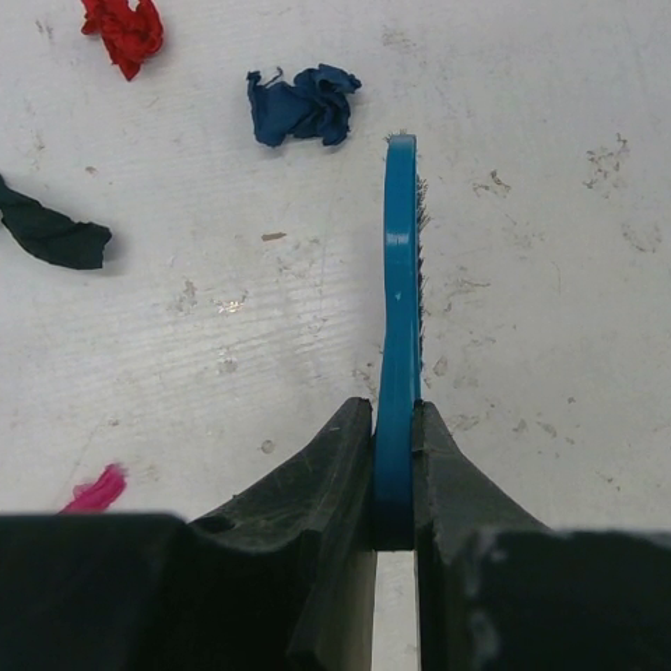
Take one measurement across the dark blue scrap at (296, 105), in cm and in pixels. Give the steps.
True size ≈ 4.9 cm
Opposite edges: (252, 106), (349, 104)
Size in the image = √((349 − 252)² + (106 − 104)²) = 97 px
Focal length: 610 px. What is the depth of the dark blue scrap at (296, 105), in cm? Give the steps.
Distance = focal length × true size ÷ size in the image = 610 × 4.9 ÷ 97 = 30.8 cm
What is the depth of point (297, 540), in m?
0.063
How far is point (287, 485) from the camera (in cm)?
8.8
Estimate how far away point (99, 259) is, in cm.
28.9
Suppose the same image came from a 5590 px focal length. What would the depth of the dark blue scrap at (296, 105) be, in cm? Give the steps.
Distance = focal length × true size ÷ size in the image = 5590 × 4.9 ÷ 97 = 282.4 cm
